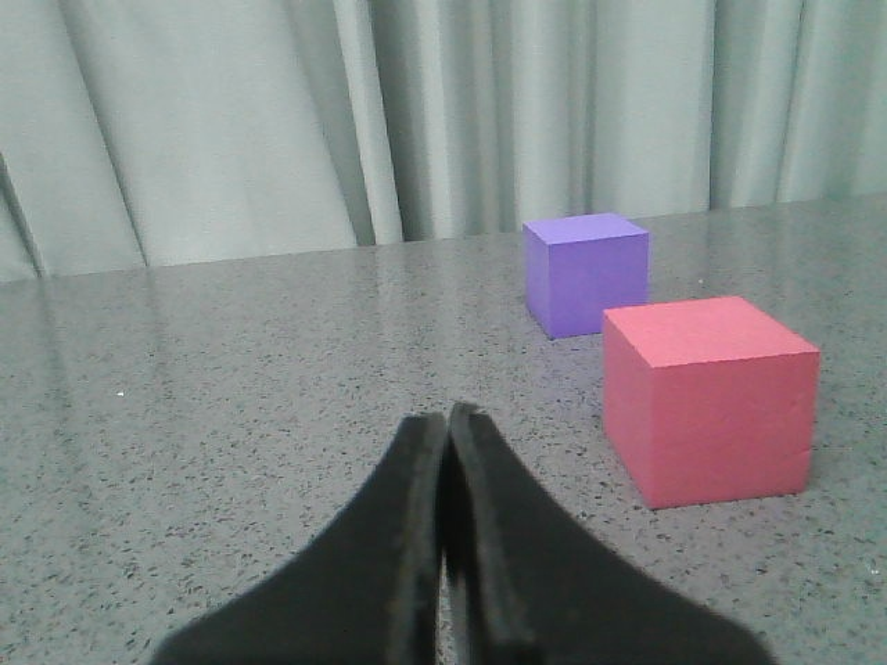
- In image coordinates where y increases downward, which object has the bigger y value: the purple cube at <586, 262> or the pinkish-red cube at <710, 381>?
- The pinkish-red cube.
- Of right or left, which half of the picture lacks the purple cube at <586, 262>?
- Left.
